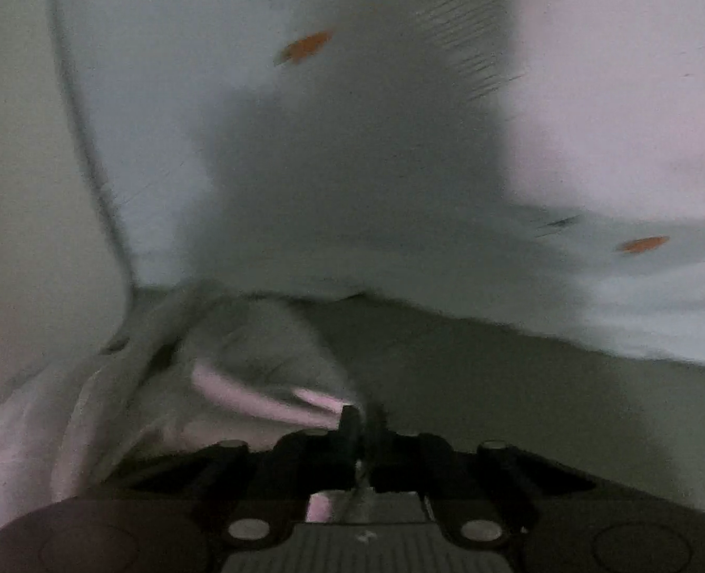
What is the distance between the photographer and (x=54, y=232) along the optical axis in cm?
36.8

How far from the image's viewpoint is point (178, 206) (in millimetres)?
522

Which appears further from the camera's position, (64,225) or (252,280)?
(252,280)

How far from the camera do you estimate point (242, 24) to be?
0.372 m

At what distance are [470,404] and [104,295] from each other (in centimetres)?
47.5

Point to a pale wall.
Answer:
[2,203]

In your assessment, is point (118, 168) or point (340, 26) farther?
point (118, 168)

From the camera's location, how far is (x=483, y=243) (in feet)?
1.505

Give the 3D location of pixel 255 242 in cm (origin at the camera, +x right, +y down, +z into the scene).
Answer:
(-13.5, -6.2, 53.3)

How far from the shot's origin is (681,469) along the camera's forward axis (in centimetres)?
27.4

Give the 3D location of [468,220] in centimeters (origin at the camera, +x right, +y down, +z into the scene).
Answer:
(13.6, -8.0, 44.7)

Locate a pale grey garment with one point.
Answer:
[240, 361]

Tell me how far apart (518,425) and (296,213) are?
1.191 ft

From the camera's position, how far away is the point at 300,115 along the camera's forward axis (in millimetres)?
425

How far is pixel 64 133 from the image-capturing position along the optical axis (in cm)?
35.7

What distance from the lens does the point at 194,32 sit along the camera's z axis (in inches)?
15.08

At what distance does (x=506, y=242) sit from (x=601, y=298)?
162 mm

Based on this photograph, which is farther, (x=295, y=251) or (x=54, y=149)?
(x=295, y=251)

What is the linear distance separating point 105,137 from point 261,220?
285 mm
